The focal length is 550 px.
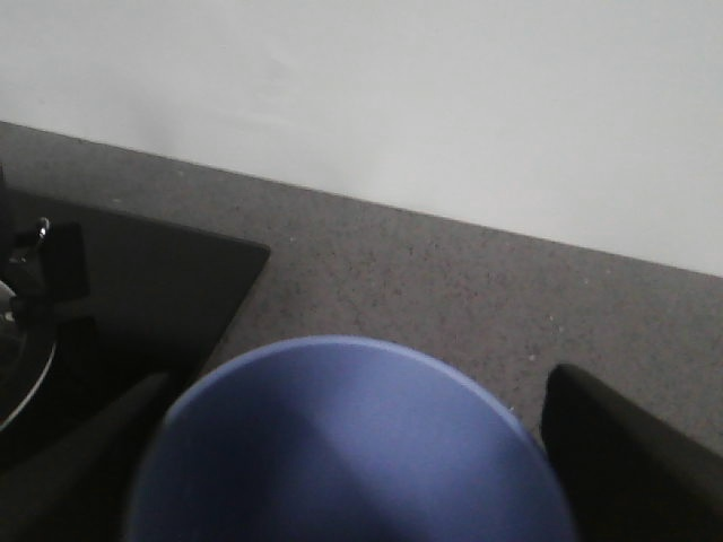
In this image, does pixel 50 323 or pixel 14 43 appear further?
pixel 14 43

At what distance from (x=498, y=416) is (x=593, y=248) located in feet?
1.290

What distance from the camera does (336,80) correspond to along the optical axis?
1.436ft

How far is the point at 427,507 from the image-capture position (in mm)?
144

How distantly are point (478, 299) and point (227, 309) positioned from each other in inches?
6.75

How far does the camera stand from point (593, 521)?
9.7 cm

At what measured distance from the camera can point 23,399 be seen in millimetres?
254

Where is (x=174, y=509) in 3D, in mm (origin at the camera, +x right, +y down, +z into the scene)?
(-39, 51, 114)

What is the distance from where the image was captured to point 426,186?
47.8cm

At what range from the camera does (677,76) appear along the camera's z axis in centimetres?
39.6

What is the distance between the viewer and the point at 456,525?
0.454ft

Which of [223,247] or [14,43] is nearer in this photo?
[223,247]

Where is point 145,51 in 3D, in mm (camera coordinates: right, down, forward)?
(-179, -169, 452)

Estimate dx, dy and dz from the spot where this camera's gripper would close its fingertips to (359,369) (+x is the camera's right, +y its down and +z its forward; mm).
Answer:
(-2, -4, 22)

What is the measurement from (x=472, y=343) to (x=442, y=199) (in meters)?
0.169

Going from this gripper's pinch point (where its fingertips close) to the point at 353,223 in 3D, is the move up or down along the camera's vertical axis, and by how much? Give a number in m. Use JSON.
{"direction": "up", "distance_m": 0.061}

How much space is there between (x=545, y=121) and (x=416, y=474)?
351mm

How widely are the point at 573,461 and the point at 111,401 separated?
234mm

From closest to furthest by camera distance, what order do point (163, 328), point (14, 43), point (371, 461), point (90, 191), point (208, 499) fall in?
point (208, 499) < point (371, 461) < point (163, 328) < point (90, 191) < point (14, 43)

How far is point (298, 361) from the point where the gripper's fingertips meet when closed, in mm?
26

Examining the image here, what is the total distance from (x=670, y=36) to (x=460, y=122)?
5.99 inches

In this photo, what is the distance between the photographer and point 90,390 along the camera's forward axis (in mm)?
273

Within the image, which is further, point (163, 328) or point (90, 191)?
point (90, 191)

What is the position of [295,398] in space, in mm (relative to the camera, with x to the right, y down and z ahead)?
(-17, 34, 137)

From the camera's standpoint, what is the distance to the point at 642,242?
0.474 metres

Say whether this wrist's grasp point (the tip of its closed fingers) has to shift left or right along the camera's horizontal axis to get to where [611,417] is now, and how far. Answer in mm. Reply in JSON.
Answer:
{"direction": "right", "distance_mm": 39}

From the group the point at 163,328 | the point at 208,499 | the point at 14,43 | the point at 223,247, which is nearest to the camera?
the point at 208,499
